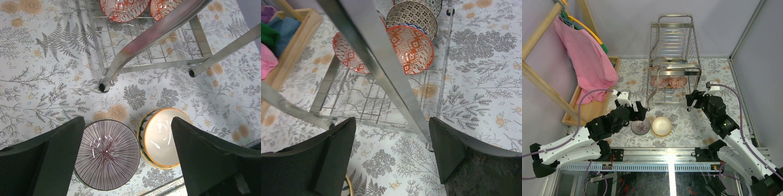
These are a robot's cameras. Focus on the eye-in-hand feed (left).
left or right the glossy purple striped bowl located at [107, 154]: left
